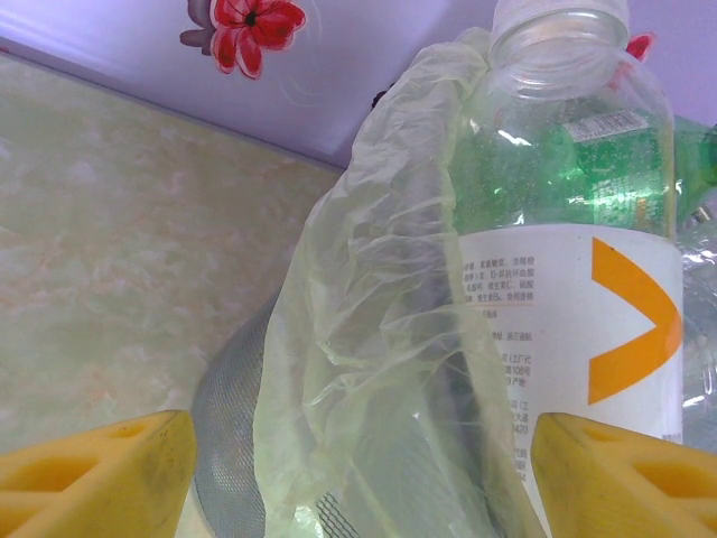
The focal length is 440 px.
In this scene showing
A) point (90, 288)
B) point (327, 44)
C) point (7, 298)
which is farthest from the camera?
point (327, 44)

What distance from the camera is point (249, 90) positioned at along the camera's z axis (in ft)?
1.371

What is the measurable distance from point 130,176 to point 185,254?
0.261 ft

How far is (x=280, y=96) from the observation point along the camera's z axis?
0.428m

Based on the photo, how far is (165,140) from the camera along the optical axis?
393 mm

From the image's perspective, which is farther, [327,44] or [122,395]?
[327,44]

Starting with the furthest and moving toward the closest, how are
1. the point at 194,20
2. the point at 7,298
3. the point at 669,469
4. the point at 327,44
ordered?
1. the point at 327,44
2. the point at 194,20
3. the point at 7,298
4. the point at 669,469

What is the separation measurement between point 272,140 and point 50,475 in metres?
0.442

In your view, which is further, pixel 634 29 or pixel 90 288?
pixel 634 29

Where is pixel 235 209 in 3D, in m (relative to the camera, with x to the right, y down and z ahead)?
(-0.113, -0.055, 0.406)

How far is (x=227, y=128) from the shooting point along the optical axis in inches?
17.97

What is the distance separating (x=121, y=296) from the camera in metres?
0.321

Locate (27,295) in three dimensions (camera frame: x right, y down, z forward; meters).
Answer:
(-0.219, 0.018, 0.289)

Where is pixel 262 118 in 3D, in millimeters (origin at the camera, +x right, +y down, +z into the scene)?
(-98, -154, 450)

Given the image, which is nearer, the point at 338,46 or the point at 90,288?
the point at 90,288

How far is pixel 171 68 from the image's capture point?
0.389 metres

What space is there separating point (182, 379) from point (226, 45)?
0.910ft

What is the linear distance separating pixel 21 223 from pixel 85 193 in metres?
0.048

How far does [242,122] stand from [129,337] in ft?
0.811

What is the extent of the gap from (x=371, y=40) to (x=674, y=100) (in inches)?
13.88

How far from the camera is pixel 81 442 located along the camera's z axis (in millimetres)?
77

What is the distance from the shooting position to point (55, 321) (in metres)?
0.292

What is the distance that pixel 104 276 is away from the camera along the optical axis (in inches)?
12.61
